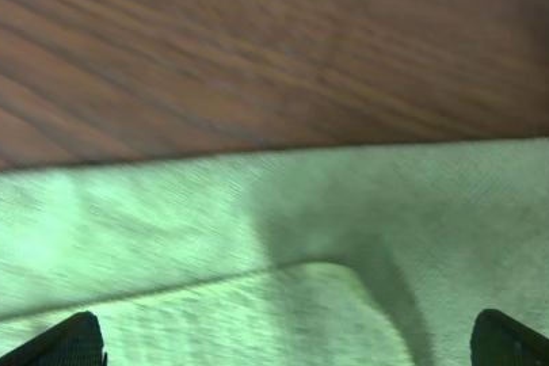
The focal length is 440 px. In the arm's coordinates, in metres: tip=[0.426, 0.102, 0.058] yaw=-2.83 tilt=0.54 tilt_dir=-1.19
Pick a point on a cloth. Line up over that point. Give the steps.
Cloth: at (289, 274)
Where the gripper would land: (288, 299)
Error right in the image: about 0.000 m
Error up in the image: about 0.009 m
Image right, in the arm's axes = (cos(yaw), sin(yaw)) = (cos(-2.83), sin(-2.83)) = (-0.952, -0.307)
Image up, in the arm's axes = (-sin(yaw), cos(yaw)) = (0.307, -0.952)
Move = error right * image right + error up * image up = 0.000 * (-0.952, -0.307) + 0.009 * (0.307, -0.952) = (0.003, -0.009) m
Target = tip + move = (0.426, 0.102) + (0.003, -0.009) = (0.429, 0.093) m
Length of the move = sqrt(0.003^2 + (-0.009)^2) = 0.009 m
Lined up to begin with (within 0.02 m)? 0.009 < 0.02, so yes
